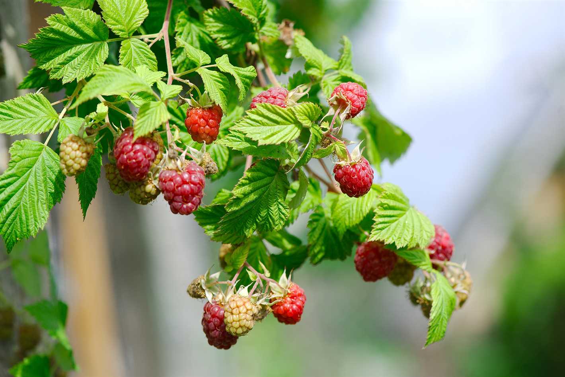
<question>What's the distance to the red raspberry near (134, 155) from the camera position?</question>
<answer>Roughly 10.6 inches</answer>
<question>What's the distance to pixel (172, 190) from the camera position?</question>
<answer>Roughly 10.8 inches</answer>
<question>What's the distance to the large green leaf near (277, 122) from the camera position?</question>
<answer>Roughly 11.9 inches</answer>
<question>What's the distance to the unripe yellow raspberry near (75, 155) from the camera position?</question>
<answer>Roughly 11.0 inches</answer>
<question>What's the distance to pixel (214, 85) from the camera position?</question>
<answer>Roughly 11.8 inches</answer>
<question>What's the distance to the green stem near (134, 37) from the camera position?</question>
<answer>Roughly 12.1 inches</answer>
